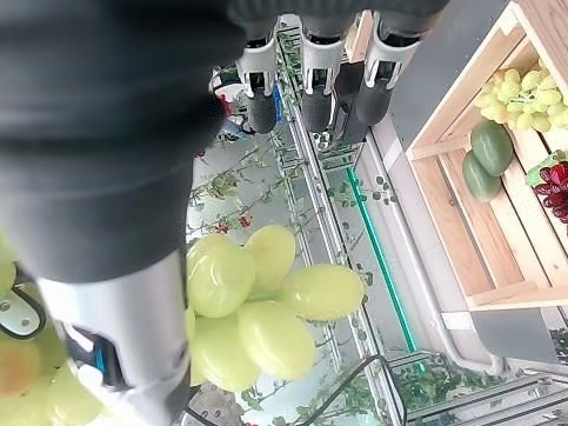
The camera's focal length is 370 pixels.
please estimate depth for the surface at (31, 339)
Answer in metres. Around 0.128 metres.
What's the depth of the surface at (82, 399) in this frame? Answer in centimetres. It's about 12.3 centimetres away.
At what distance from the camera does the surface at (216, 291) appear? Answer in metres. 0.121 metres, roughly.
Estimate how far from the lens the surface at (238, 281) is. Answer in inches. It's about 4.8 inches away.
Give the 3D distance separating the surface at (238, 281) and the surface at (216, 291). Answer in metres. I'd say 0.008 metres.
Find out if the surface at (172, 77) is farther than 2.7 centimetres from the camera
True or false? true
